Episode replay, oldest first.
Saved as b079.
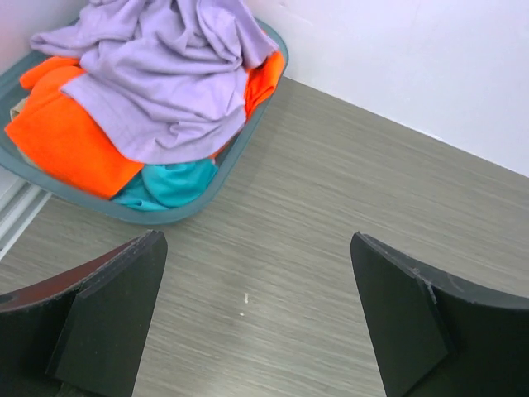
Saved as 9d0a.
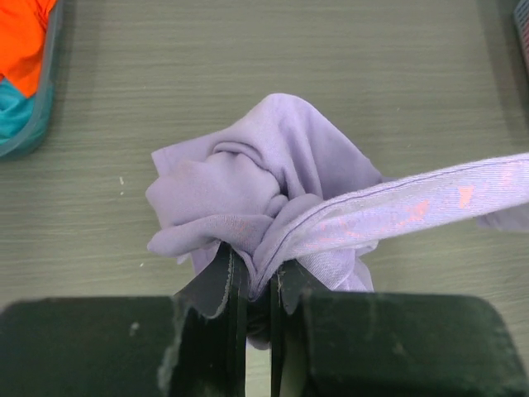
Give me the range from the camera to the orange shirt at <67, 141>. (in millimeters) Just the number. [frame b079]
283
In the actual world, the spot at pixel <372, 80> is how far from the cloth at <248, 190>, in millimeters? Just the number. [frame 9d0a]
466
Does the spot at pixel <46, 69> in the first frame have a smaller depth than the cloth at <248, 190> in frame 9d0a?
Nope
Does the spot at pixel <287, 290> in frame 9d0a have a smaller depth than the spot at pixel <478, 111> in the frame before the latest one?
Yep
